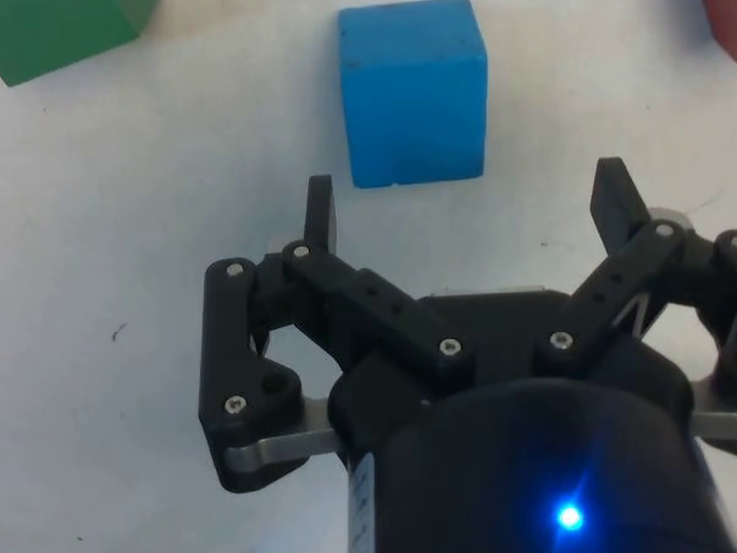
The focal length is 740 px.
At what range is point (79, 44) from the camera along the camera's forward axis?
0.781ft

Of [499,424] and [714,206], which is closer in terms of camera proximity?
[499,424]

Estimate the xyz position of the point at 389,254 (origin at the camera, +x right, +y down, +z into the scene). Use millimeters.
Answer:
(11, -11, 364)

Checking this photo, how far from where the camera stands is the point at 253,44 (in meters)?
0.293

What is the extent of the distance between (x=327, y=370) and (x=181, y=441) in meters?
0.111

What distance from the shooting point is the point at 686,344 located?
0.415m

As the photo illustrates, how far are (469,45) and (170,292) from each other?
202mm

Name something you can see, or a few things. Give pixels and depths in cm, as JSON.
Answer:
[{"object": "blue cube", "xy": [414, 90], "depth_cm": 25.3}]

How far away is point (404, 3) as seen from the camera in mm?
284

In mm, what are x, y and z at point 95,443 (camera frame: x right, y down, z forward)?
(-166, 102, 455)

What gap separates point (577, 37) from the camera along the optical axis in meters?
0.296

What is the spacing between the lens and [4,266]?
0.362 m

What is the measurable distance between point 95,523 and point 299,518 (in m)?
0.139

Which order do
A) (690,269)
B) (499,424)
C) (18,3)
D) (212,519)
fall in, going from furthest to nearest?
(212,519), (18,3), (690,269), (499,424)

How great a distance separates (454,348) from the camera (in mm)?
136

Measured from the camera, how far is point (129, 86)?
0.992 feet

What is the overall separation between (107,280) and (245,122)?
116 mm

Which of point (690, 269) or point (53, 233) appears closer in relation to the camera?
point (690, 269)
